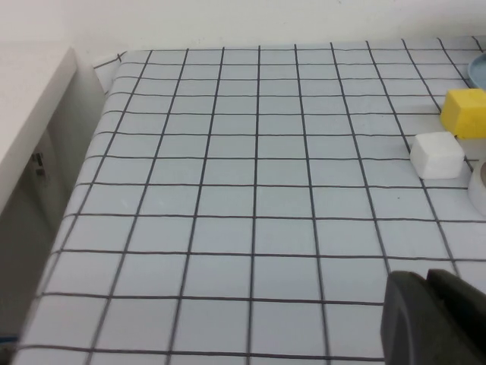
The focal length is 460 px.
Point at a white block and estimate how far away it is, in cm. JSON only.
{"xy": [436, 155], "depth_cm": 38.7}
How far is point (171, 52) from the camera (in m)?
0.61
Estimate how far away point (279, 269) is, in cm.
32.8
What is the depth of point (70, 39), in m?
0.61
